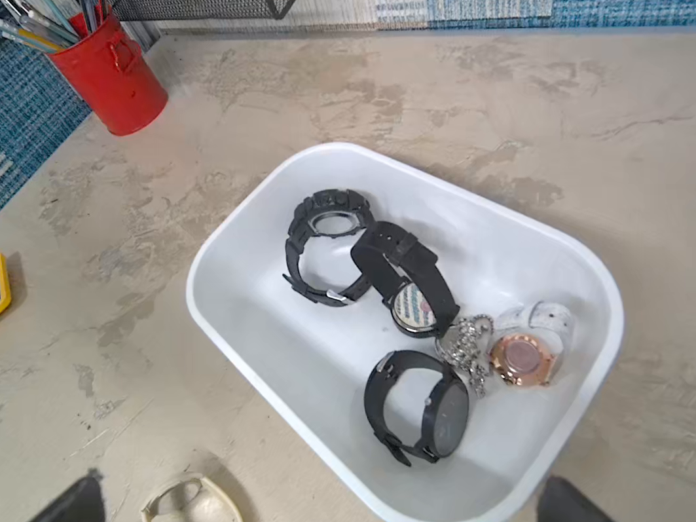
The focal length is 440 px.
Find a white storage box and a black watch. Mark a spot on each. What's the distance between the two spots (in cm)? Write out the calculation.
White storage box: pixel (305, 351), depth ≈ 32.8 cm
Black watch: pixel (418, 299), depth ≈ 29.8 cm
Gap across the image ≈ 8.6 cm
Depth gap = 32.8 − 29.8 = 3.0 cm
Distance = √(gap across the image² + depth gap²) = √(8.6² + 3.0²) = 9.1 cm
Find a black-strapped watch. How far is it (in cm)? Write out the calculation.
Pixel: (444, 416)
Edges: (378, 440), (454, 371)
Size in the image = √((454 − 378)² + (440 − 371)²) = 103 px
Real size ≈ 5.8 cm
Distance from the camera = focal length × real size / size in the image = 440 × 5.8 / 103 = 24.8 cm
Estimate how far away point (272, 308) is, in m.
0.358
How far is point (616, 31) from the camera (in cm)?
40.7
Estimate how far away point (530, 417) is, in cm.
25.6
